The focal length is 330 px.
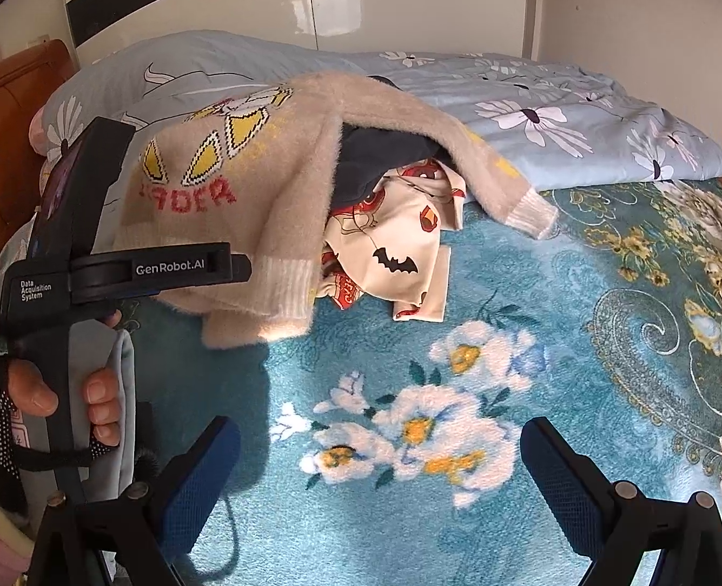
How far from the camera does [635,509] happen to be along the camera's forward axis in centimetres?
4.5

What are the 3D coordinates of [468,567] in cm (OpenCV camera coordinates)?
(7.1, 18.5, 15.9)

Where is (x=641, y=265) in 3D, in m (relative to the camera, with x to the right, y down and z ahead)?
(0.353, -0.045, 0.308)

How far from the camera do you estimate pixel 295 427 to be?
24.6cm

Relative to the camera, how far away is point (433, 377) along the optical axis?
0.26 metres

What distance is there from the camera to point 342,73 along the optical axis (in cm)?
36.8

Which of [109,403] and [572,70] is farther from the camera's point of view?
[572,70]

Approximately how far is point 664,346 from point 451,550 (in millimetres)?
294

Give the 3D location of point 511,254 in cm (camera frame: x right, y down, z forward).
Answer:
(16.5, -4.5, 33.7)

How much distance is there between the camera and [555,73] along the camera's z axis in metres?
0.84

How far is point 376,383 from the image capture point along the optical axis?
263mm

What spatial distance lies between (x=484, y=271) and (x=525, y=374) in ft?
0.40

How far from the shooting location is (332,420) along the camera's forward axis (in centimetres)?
24.8

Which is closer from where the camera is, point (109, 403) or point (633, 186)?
point (109, 403)

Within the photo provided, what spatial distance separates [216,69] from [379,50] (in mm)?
954

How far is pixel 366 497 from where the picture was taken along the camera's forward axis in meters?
0.20

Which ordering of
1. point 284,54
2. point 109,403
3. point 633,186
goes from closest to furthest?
point 109,403 < point 633,186 < point 284,54

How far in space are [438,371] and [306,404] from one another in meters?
0.11

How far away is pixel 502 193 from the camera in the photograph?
368 mm

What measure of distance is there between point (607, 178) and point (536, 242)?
0.790 feet

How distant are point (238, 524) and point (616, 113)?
98.0 centimetres

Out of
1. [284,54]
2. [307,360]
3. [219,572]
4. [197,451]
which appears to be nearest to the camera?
[197,451]

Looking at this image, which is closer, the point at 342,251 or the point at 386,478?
the point at 386,478
